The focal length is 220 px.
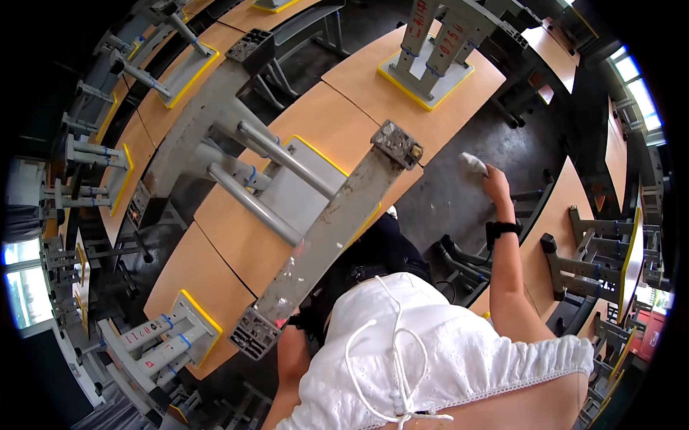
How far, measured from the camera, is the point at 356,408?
0.522 ft

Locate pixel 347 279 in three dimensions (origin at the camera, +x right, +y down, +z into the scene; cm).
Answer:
(1.6, 10.7, 46.2)

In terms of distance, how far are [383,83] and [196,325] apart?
1075 mm

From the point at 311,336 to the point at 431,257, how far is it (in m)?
1.004

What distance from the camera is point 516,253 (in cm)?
34.2

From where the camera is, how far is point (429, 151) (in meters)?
0.627

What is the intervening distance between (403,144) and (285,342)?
418 mm

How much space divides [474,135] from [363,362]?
1.654 meters

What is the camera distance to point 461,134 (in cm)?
127.4

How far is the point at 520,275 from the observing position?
313 mm

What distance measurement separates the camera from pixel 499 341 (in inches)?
6.78

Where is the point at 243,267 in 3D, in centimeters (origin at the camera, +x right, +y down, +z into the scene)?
(-32.0, 12.8, 67.9)

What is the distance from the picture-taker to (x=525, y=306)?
0.780ft

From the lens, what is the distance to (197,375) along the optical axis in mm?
686

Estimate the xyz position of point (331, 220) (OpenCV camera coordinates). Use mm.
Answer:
(-9, -8, 218)

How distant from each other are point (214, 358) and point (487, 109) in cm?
224.6

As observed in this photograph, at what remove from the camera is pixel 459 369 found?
0.155 metres
